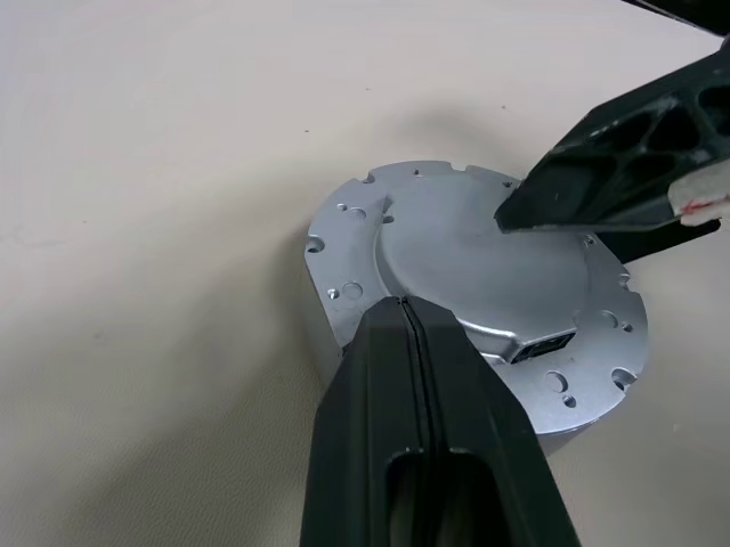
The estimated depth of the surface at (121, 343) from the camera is 12.4 cm.
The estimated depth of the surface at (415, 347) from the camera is 7.3 cm.
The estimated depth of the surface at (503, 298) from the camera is 10.9 cm.
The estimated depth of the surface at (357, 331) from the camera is 8.2 cm.
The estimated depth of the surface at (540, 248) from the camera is 12.2 cm.
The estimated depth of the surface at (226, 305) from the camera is 14.0 cm.
